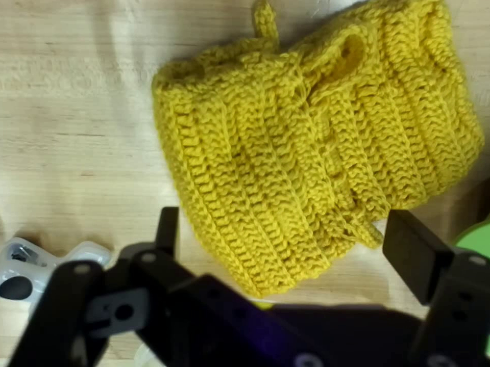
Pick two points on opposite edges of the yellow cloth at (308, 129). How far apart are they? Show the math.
True size ≈ 19.2 cm
Opposite edges: (178, 191), (457, 59)
Apparent size = √((457 − 178)² + (191 − 59)²) = 309 px
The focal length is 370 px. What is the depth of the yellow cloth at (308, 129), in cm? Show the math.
Distance = focal length × true size / apparent size = 370 × 19.2 / 309 = 23.0 cm
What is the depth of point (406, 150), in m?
0.252
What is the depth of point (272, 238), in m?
0.254
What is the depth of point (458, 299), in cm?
9.0
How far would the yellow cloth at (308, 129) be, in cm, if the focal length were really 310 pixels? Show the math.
Distance = focal length × true size / apparent size = 310 × 19.2 / 309 = 19.3 cm
